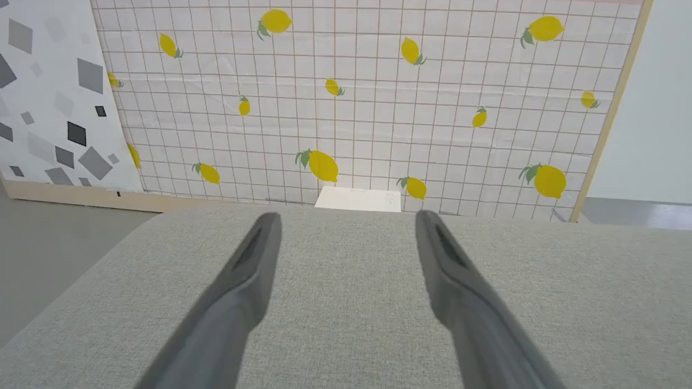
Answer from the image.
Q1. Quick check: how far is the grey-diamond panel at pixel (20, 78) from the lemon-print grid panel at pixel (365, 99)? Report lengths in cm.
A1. 96.7cm.

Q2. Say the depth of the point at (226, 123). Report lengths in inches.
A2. 35.8in.

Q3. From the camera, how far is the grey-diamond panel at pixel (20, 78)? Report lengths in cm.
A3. 90.6cm.

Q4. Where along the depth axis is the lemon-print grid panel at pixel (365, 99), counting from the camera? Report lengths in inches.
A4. 33.2in.

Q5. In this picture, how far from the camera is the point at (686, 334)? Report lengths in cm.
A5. 25.6cm.

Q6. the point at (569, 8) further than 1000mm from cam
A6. No.

